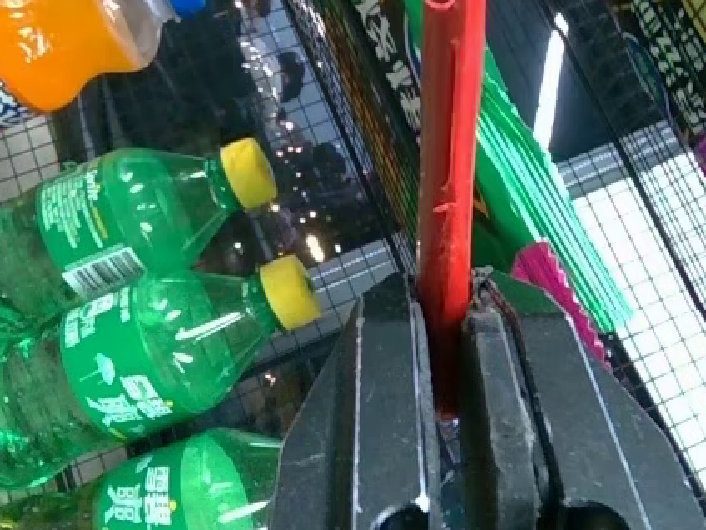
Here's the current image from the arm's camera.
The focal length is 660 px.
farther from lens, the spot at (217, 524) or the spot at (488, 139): spot at (217, 524)
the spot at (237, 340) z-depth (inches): 10
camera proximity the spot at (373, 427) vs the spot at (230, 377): spot at (373, 427)
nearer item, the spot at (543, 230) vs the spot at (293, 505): spot at (293, 505)
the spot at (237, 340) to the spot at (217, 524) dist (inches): 3
